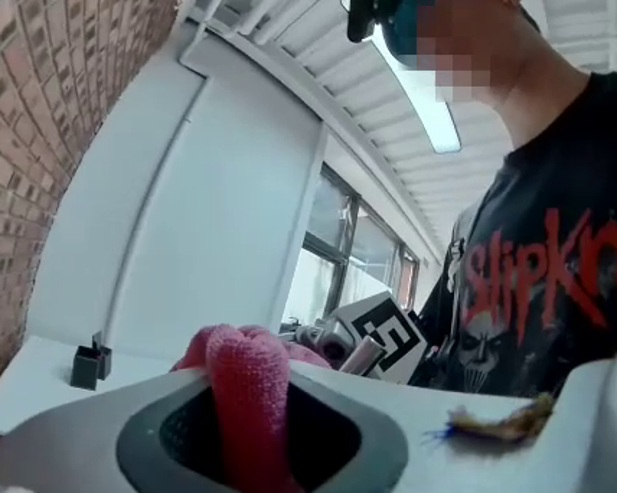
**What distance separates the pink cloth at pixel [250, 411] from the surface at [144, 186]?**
116 cm.

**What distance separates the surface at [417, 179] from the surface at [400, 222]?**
71 cm.

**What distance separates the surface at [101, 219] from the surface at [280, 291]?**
111 cm.

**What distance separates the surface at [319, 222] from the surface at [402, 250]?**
203 cm.

